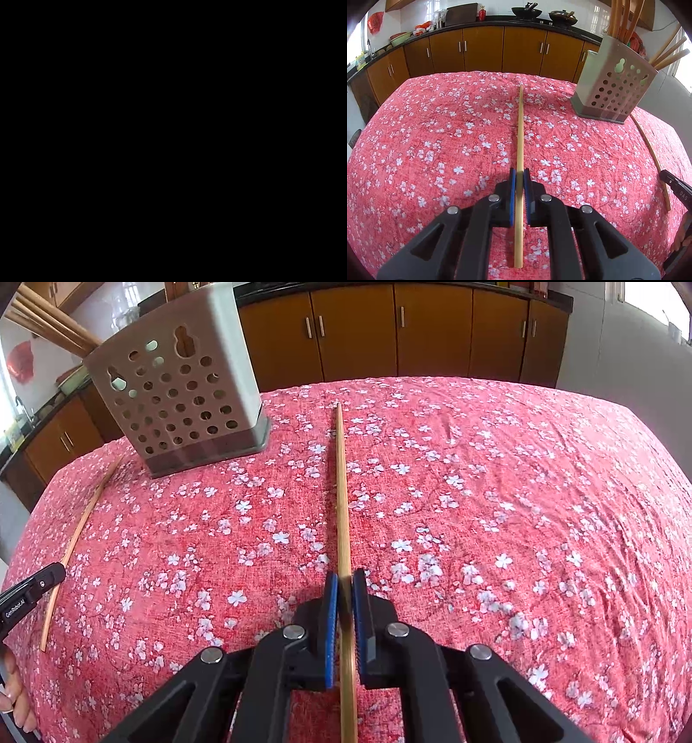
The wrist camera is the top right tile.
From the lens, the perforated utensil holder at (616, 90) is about 15.7 cm away.
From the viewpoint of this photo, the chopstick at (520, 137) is 15.4 cm away.
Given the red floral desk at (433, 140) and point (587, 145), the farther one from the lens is point (587, 145).
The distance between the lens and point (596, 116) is 20.4 cm.
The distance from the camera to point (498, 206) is 7.3 cm.
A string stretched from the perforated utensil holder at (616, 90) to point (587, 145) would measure 10.5 cm.
